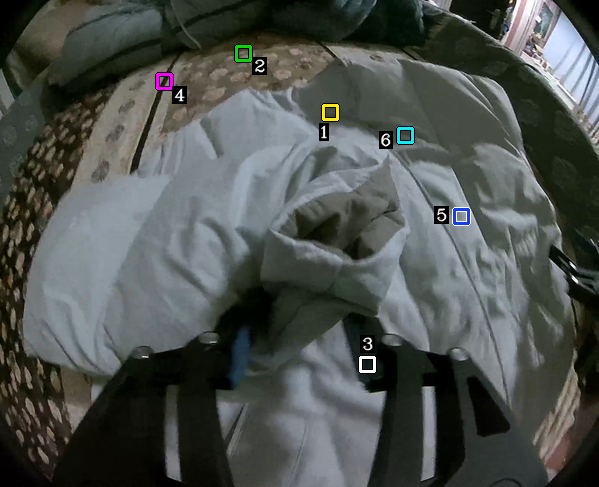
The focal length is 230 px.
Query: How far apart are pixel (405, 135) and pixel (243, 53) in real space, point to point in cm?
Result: 49.2 centimeters
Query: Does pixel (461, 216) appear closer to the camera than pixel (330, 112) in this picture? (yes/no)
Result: yes
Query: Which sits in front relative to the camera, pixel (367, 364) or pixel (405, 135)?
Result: pixel (367, 364)
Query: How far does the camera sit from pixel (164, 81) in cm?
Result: 38.6 centimeters
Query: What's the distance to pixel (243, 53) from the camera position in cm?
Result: 43.4 centimeters
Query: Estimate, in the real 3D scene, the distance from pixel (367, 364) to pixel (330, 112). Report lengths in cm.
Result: 28.0 centimeters
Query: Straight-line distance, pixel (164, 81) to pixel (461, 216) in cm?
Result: 64.1 centimeters
